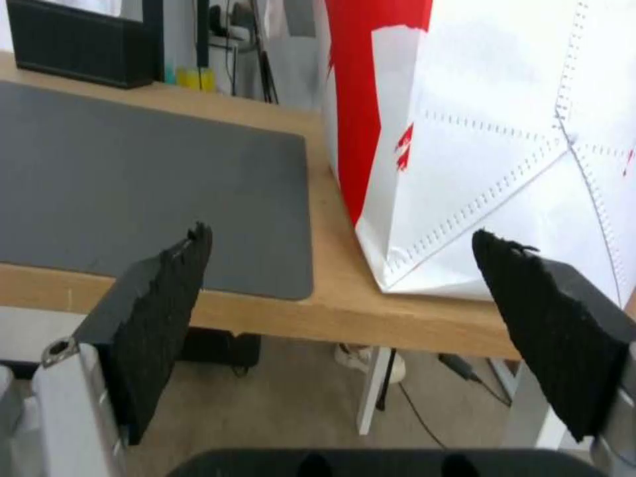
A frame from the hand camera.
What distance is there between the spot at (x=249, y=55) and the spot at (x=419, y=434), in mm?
2065 millimeters
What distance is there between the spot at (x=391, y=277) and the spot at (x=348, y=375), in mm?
1124 millimeters
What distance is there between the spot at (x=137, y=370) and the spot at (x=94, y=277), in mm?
162 millimeters
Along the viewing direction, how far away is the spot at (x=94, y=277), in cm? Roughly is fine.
21 centimeters
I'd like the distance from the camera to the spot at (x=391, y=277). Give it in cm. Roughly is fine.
23 centimeters
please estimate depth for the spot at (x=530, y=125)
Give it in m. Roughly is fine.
0.20 meters
